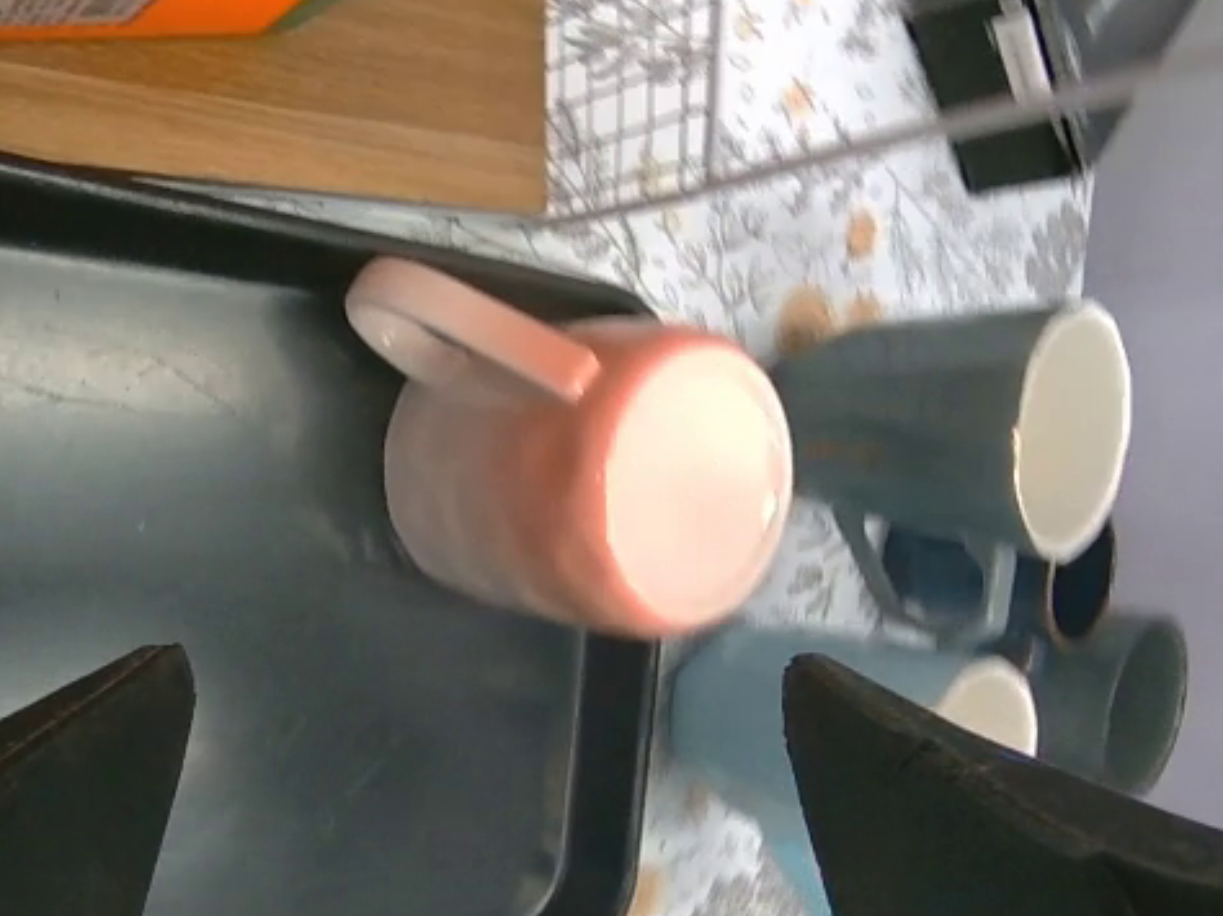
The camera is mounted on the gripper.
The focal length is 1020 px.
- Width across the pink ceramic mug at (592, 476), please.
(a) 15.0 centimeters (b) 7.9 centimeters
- b
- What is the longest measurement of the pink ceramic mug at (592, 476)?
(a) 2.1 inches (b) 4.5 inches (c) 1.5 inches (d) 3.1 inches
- b
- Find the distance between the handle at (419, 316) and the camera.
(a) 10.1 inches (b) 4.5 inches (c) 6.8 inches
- a
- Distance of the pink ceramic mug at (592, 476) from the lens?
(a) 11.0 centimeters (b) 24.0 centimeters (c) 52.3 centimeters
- b
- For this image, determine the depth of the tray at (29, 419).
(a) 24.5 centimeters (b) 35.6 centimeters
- a
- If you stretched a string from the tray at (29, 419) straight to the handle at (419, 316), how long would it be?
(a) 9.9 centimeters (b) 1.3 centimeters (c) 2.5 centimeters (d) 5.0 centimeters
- a
